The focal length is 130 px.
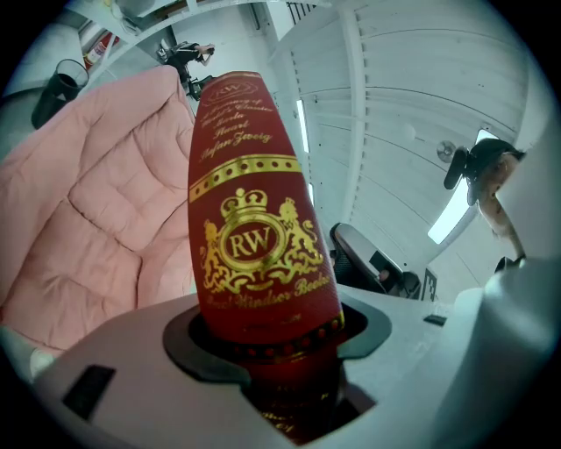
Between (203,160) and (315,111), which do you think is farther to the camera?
(315,111)

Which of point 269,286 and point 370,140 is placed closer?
point 269,286

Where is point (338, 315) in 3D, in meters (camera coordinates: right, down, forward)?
(0.033, 0.052, 0.062)

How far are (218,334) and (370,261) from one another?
162mm

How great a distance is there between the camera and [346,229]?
15.3 cm

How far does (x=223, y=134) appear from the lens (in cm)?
7.7

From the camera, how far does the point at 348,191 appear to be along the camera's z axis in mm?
2474

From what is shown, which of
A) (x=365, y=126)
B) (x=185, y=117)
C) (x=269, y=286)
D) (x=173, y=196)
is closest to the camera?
(x=269, y=286)

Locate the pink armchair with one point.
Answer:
(88, 238)

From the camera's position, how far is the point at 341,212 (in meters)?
3.06

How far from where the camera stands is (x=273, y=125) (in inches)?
3.22

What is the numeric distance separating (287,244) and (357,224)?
3.39 m

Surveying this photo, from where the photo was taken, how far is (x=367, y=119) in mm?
1437

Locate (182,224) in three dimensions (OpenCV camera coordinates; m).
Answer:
(-0.386, 0.007, 0.464)

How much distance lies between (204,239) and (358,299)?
0.331 ft

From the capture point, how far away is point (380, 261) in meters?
0.13

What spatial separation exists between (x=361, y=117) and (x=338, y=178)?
5.084ft

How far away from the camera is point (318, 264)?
0.220 feet
